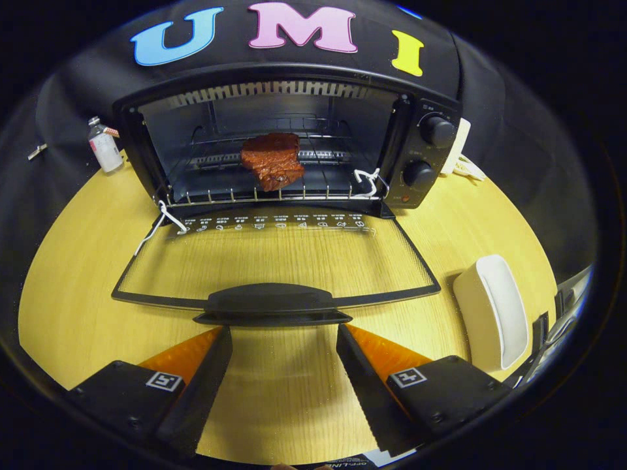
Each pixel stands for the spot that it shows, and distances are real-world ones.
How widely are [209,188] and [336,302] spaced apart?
0.733 feet

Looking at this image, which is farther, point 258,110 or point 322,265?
point 258,110

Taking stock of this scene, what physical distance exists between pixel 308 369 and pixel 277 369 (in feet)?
0.086

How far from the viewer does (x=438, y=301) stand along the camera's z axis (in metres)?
0.198

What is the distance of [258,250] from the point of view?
22.3 cm

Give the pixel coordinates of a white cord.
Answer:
(157, 224)

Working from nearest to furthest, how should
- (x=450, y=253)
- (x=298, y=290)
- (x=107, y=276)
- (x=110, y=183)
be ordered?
(x=298, y=290), (x=107, y=276), (x=450, y=253), (x=110, y=183)

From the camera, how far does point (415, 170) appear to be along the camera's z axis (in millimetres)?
207

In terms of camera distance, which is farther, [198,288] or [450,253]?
[450,253]

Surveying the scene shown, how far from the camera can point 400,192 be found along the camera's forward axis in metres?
0.245

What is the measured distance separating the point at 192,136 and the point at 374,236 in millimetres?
316

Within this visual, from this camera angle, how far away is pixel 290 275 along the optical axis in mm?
206

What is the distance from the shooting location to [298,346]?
15.9 centimetres

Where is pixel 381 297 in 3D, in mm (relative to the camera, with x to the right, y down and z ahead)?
(52, 51, 147)

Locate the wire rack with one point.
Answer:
(261, 193)

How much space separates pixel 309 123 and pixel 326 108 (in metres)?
0.051

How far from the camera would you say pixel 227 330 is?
0.130 m

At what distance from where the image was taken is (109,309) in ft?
0.469

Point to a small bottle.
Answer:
(105, 147)

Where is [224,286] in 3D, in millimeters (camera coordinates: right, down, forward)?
(-85, 58, 188)

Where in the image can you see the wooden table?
(71,261)
